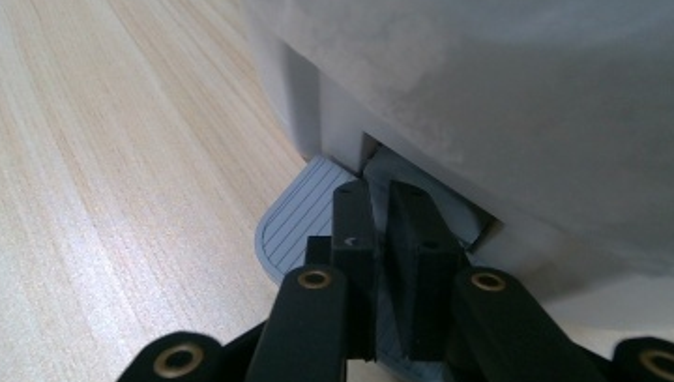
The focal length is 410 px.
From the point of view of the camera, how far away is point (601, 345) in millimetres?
97

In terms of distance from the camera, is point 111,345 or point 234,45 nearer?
point 111,345

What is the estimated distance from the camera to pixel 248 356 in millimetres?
63

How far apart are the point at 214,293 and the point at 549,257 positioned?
8.7 centimetres

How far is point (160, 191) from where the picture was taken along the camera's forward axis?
0.129 m

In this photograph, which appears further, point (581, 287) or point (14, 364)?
point (14, 364)

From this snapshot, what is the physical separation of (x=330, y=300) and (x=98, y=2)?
0.168m

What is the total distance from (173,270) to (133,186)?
0.032 m

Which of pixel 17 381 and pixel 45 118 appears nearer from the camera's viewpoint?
pixel 17 381

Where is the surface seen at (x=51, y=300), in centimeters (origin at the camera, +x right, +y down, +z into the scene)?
(-8.0, 3.1, 11.4)

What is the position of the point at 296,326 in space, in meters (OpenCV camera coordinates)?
(-0.006, 0.019, 0.057)

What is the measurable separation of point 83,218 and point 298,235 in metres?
0.073

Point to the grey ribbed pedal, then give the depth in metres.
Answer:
[291,229], 0.100 metres

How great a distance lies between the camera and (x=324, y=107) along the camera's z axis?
0.339 feet

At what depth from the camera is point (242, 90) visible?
0.485 ft

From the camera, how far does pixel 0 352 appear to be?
0.353 feet

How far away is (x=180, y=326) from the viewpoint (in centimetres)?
11.2

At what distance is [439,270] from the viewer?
7.1cm
